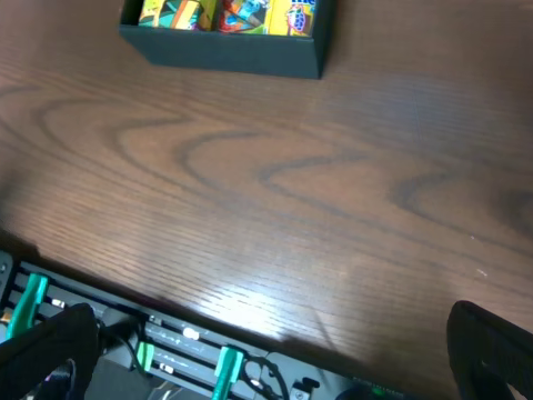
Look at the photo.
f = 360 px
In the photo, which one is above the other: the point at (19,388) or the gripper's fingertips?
The gripper's fingertips
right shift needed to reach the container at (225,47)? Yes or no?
No
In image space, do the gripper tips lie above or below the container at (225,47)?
Below
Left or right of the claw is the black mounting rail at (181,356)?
Left
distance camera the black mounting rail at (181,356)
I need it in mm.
Approximately 357 mm
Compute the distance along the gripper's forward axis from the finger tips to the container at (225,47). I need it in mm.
Approximately 310 mm
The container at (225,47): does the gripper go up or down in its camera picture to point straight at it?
Up
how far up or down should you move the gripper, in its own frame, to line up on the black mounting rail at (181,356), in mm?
Down: 219 mm
